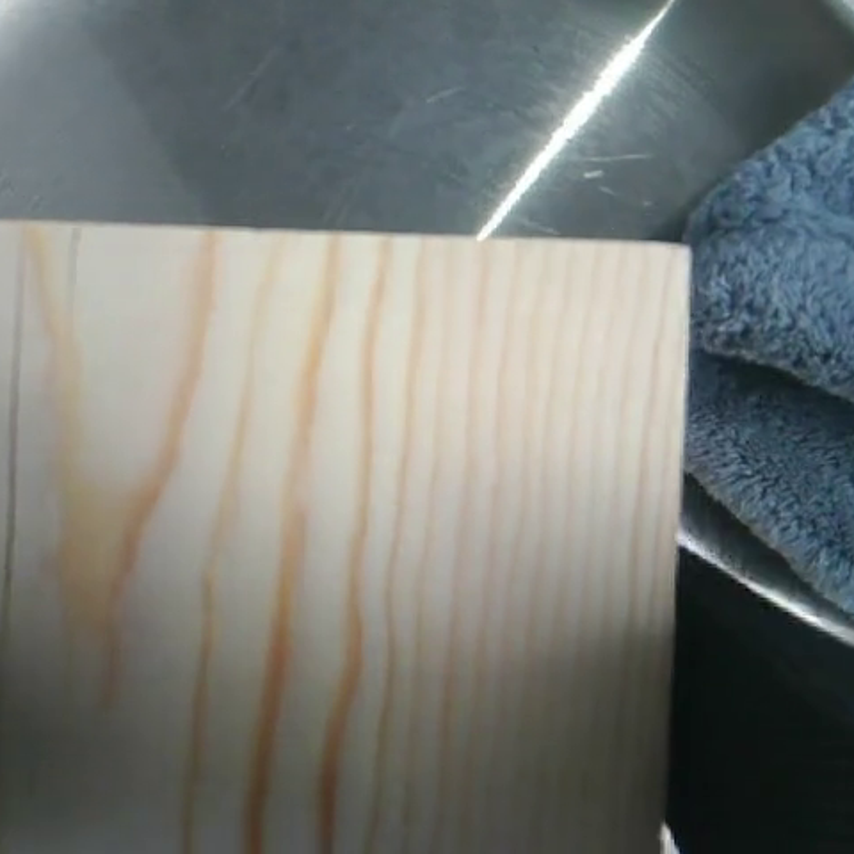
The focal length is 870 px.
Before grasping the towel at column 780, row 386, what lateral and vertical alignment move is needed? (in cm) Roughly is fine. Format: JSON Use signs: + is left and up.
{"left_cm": -8, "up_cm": 2}
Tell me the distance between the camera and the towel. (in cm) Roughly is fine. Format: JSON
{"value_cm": 16}
